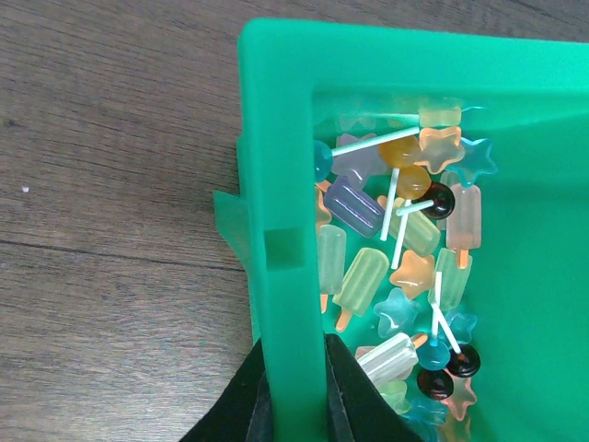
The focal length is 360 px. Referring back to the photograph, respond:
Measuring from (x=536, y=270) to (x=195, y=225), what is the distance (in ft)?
0.426

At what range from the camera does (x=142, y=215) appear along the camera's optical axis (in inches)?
4.89

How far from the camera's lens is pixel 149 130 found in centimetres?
12.2

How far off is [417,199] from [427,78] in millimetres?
82

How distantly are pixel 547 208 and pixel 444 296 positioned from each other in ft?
0.177

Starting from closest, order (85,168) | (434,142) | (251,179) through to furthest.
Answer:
(251,179) < (85,168) < (434,142)

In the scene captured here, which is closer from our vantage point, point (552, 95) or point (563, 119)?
point (552, 95)

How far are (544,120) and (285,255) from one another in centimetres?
11.4

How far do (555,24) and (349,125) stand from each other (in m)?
0.128

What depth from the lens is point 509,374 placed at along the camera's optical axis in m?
0.151

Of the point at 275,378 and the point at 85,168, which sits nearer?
the point at 275,378

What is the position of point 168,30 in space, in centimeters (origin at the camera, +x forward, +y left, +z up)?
(12.0, 4.3, 6.5)

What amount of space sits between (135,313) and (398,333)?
10.5 cm

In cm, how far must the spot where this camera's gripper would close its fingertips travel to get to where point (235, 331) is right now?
5.1

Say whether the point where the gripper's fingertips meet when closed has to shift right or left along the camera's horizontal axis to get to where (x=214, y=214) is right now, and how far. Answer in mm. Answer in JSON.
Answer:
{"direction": "left", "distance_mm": 31}

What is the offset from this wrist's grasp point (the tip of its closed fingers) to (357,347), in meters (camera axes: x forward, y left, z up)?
(0.054, -0.024, -0.017)

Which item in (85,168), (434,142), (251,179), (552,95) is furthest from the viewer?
(434,142)

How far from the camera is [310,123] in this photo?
6.1 cm

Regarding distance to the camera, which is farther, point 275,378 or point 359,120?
point 359,120

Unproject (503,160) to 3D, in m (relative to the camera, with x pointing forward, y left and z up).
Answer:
(0.143, -0.082, 0.025)

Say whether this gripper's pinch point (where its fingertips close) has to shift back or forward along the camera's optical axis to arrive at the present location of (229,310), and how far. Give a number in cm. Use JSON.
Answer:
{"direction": "forward", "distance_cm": 4.2}

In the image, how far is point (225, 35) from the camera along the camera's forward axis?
4.93 inches

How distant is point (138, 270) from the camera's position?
126 mm

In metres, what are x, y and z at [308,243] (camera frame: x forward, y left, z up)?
(0.063, -0.002, -0.003)

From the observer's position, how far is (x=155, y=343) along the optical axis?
13.0cm

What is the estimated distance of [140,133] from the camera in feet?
0.397

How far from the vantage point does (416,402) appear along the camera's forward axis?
160mm
